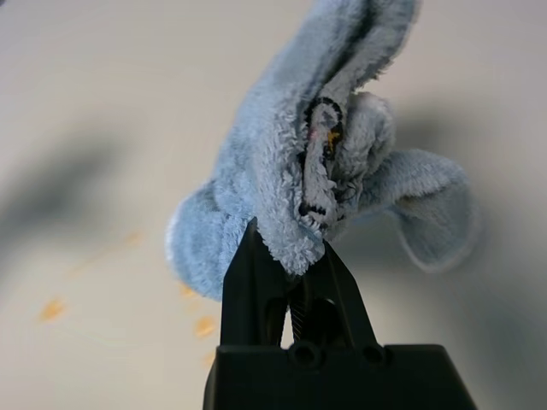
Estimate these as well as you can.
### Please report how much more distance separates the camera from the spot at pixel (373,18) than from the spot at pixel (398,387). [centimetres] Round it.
4

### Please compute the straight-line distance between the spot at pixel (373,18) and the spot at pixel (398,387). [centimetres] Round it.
10

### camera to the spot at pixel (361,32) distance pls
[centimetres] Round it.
10

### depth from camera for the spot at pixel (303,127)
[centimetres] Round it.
10

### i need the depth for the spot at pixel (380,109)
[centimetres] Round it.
11

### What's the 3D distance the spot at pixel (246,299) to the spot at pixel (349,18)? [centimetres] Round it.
9

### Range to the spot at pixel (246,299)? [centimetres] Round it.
9

